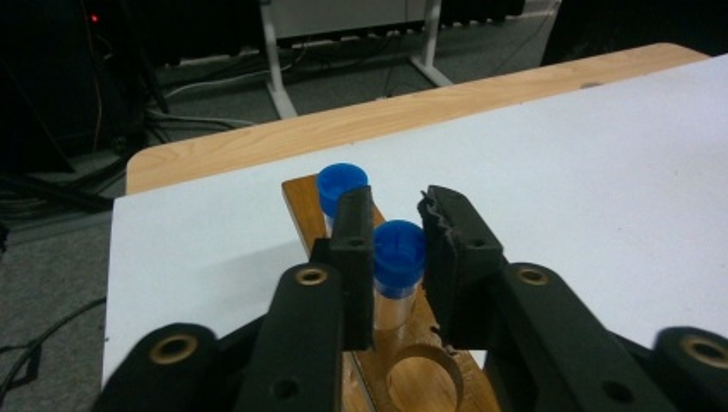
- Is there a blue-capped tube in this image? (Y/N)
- Y
